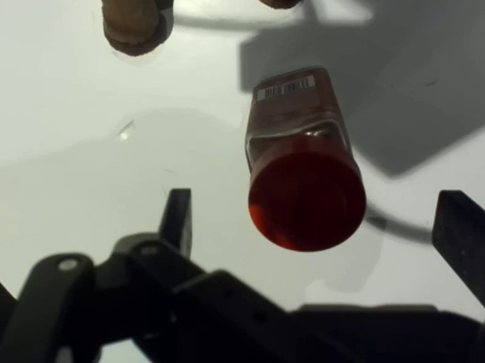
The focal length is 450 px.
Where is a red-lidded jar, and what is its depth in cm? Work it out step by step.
Location: (305, 187)
Endpoints: (251, 174), (350, 150)
Size in the image = √((350 − 251)² + (174 − 150)²) = 102 px
True size ≈ 3.7 cm
Depth = focal length × true size ÷ size in the image = 450 × 3.7 ÷ 102 = 16.3 cm
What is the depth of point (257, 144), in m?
0.184
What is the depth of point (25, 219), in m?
0.324
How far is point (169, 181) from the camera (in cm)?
29.7
